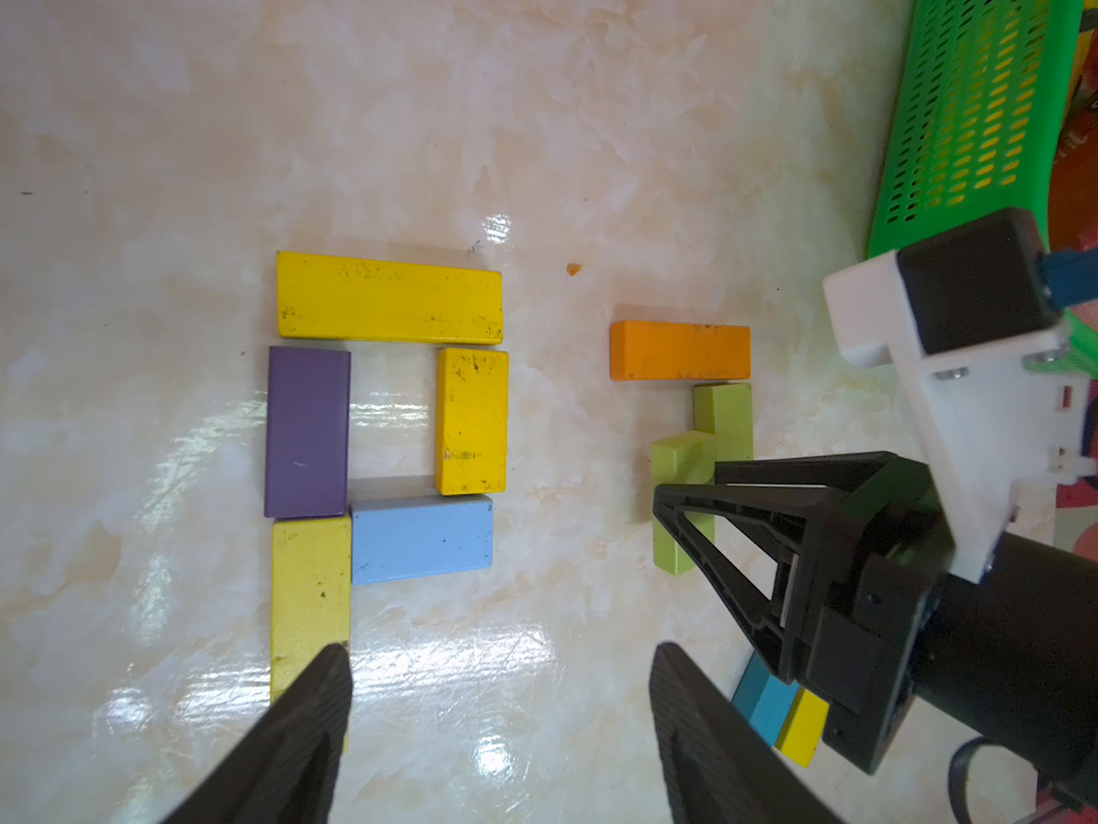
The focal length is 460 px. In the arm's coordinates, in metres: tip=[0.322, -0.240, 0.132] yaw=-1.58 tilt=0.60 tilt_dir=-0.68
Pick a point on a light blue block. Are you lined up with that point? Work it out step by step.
Light blue block: pixel (422, 537)
Spot straight below the gripper: (408, 532)
Offset right in the picture ≈ 0.006 m
Offset up in the picture ≈ -0.003 m
Picture right, in the arm's axes = (cos(yaw), sin(yaw)) = (cos(-1.58), sin(-1.58)) = (-0.009, -1.000)
Picture up, in the arm's axes = (-sin(yaw), cos(yaw)) = (1.000, -0.009)
Move = offset right × picture right + offset up × picture up = 0.006 × (-0.009, -1.000) + (-0.003) × (1.000, -0.009) = (-0.003, -0.006) m
Target = tip + move = (0.322, -0.240) + (-0.003, -0.006) = (0.319, -0.246) m
Length of the move = √((-0.003)² + (-0.006)²) = 0.007 m
Lined up (within 0.02 m)? 0.007 < 0.02, so yes
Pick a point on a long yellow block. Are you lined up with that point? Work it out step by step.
Long yellow block: pixel (388, 296)
Spot straight below the gripper: (408, 532)
Offset right in the picture ≈ -0.008 m
Offset up in the picture ≈ 0.090 m
Picture right, in the arm's axes = (cos(yaw), sin(yaw)) = (cos(-1.58), sin(-1.58)) = (-0.009, -1.000)
Picture up, in the arm's axes = (-sin(yaw), cos(yaw)) = (1.000, -0.009)
Move = offset right × picture right + offset up × picture up = -0.008 × (-0.009, -1.000) + 0.090 × (1.000, -0.009) = (0.090, 0.007) m
Target = tip + move = (0.322, -0.240) + (0.090, 0.007) = (0.412, -0.233) m
Length of the move = √(0.090² + 0.007²) = 0.090 m
Lined up (within 0.02 m)? 0.090 ≥ 0.02, so no
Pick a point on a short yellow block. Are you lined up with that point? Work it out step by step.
Short yellow block: pixel (470, 420)
Spot straight below the gripper: (408, 532)
Offset right in the picture ≈ 0.027 m
Offset up in the picture ≈ 0.042 m
Picture right, in the arm's axes = (cos(yaw), sin(yaw)) = (cos(-1.58), sin(-1.58)) = (-0.009, -1.000)
Picture up, in the arm's axes = (-sin(yaw), cos(yaw)) = (1.000, -0.009)
Move = offset right × picture right + offset up × picture up = 0.027 × (-0.009, -1.000) + 0.042 × (1.000, -0.009) = (0.042, -0.027) m
Target = tip + move = (0.322, -0.240) + (0.042, -0.027) = (0.364, -0.267) m
Length of the move = √(0.042² + (-0.027)²) = 0.050 m
Lined up (within 0.02 m)? 0.050 ≥ 0.02, so no
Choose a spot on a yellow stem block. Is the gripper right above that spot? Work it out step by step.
Yellow stem block: pixel (312, 585)
Spot straight below the gripper: (408, 532)
Offset right in the picture ≈ -0.036 m
Offset up in the picture ≈ -0.015 m
Picture right, in the arm's axes = (cos(yaw), sin(yaw)) = (cos(-1.58), sin(-1.58)) = (-0.009, -1.000)
Picture up, in the arm's axes = (-sin(yaw), cos(yaw)) = (1.000, -0.009)
Move = offset right × picture right + offset up × picture up = -0.036 × (-0.009, -1.000) + (-0.015) × (1.000, -0.009) = (-0.015, 0.036) m
Target = tip + move = (0.322, -0.240) + (-0.015, 0.036) = (0.307, -0.204) m
Length of the move = √((-0.015)² + 0.036²) = 0.039 m
Lined up (within 0.02 m)? 0.039 ≥ 0.02, so no
